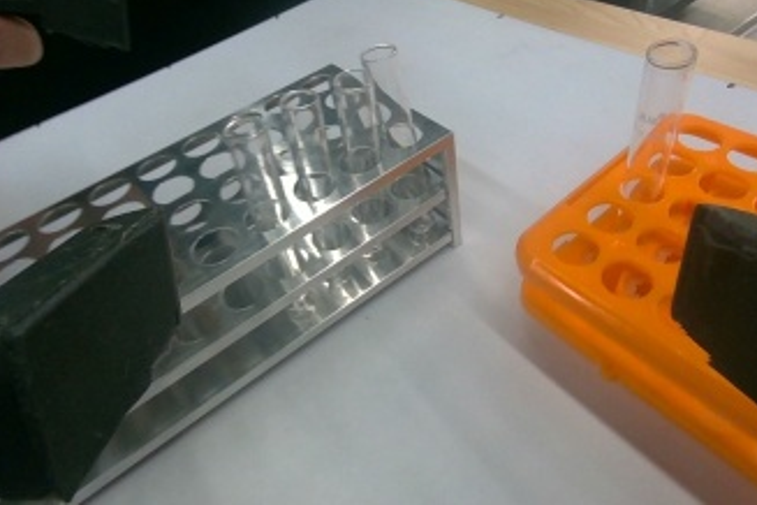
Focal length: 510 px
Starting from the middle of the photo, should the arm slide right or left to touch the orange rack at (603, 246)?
Right
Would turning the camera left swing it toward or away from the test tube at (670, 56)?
Away from
